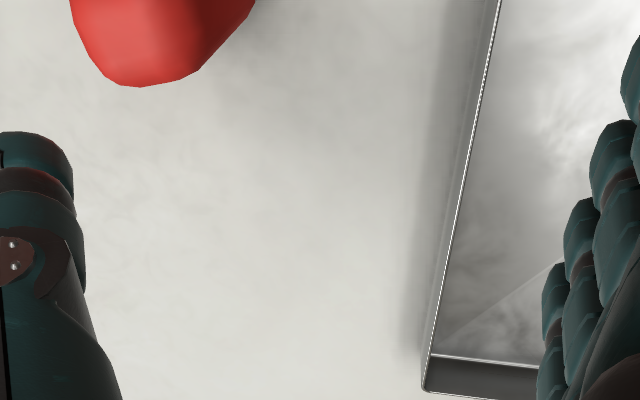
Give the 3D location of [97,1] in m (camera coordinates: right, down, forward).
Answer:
(-0.096, -0.085, 0.229)

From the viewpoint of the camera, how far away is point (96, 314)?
0.56 meters

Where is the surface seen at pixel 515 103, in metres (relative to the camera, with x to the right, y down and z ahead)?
(0.135, -0.067, 0.367)

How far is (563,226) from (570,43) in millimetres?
146

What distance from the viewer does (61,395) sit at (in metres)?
0.09

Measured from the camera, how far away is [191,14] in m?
0.24

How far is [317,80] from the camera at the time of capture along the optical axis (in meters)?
0.38

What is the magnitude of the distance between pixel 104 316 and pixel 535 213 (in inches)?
17.00

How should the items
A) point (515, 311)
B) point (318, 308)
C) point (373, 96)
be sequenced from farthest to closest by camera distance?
point (318, 308) > point (515, 311) > point (373, 96)

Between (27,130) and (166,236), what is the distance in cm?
14.3

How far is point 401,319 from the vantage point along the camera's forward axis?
500 mm

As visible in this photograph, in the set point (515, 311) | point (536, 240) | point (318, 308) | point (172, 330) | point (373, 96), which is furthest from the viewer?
point (172, 330)

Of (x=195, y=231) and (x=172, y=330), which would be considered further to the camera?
(x=172, y=330)

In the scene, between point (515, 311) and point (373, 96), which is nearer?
point (373, 96)

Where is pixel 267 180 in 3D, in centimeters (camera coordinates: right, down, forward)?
(-4.3, -1.6, 43.4)

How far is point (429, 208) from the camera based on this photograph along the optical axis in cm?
42.8

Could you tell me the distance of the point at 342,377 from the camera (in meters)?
0.56

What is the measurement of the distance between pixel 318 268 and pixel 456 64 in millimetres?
215

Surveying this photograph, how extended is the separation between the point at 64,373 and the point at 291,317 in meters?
0.43

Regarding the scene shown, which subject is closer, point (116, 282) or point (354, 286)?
point (354, 286)

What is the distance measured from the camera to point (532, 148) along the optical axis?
38.4 cm

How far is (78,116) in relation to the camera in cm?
42.5

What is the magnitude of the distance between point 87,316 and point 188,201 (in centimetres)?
33.9
